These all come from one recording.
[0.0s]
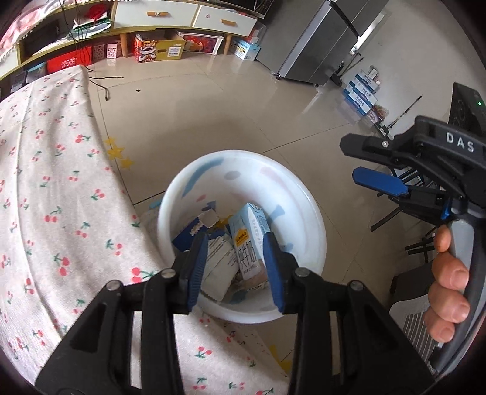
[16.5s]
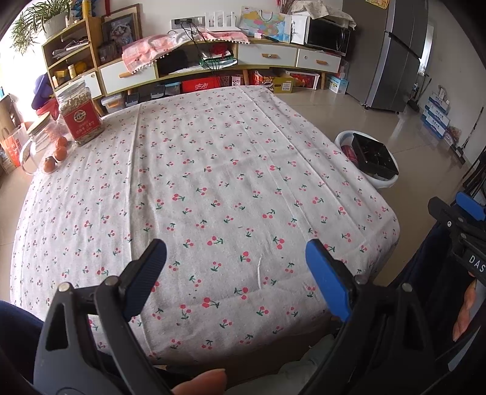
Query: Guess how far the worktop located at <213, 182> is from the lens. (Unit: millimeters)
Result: 278
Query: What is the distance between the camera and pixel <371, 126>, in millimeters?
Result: 1075
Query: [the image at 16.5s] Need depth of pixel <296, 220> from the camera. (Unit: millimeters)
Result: 237
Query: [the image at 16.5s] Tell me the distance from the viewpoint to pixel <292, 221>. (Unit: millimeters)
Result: 236
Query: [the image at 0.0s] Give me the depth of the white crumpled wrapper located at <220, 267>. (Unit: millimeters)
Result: 231
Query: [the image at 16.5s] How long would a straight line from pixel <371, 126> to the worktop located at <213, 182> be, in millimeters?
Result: 1407
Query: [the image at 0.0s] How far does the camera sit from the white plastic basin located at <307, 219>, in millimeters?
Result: 229
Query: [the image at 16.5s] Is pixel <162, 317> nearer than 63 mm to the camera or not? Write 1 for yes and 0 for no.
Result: 0
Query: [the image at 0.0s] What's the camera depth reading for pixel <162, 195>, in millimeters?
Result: 479
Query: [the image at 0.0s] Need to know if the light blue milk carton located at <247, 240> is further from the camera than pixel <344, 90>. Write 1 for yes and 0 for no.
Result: 0
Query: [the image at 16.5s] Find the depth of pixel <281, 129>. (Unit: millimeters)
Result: 370
